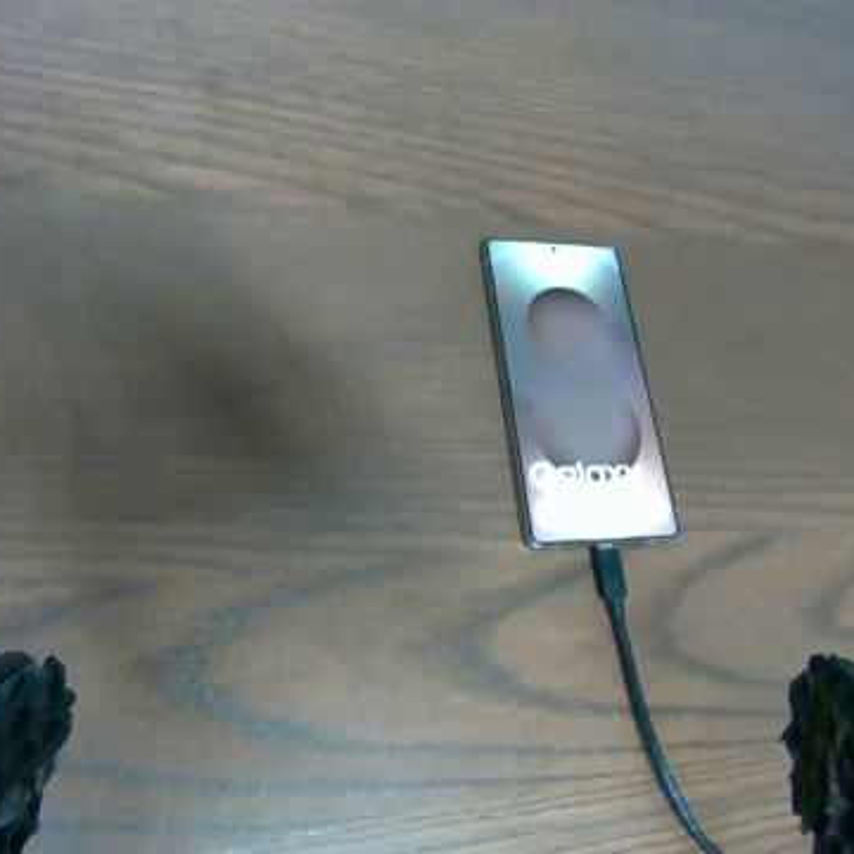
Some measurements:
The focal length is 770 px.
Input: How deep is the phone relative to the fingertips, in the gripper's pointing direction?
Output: roughly 260 millimeters
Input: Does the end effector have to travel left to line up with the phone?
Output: no
